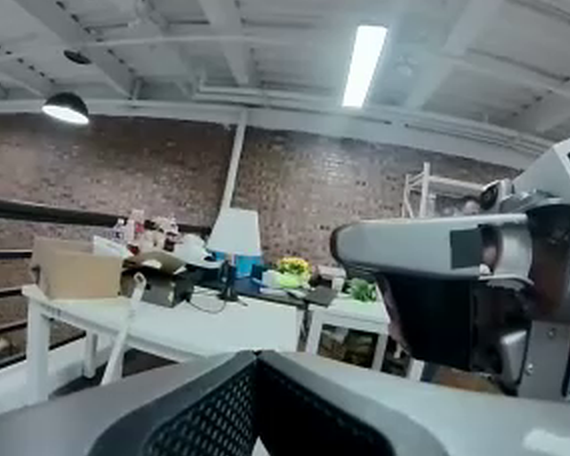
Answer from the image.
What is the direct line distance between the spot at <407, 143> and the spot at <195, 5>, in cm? approx. 295.0 centimeters
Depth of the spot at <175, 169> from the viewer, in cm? approx. 389.3 centimeters
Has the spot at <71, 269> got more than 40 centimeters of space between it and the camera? yes
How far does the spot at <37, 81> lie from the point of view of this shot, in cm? approx. 380.9 centimeters
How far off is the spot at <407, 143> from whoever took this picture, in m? approx. 3.721 meters
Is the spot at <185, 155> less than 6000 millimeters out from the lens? yes
